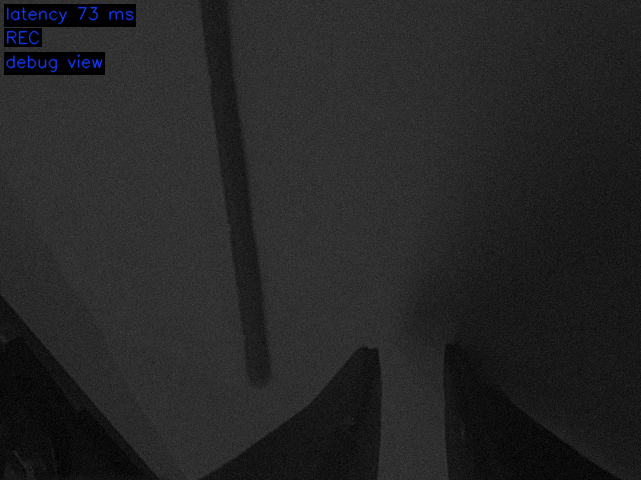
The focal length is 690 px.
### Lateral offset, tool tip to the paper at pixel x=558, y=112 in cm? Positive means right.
+2.5

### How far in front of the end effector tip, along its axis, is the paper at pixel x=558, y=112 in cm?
1.3

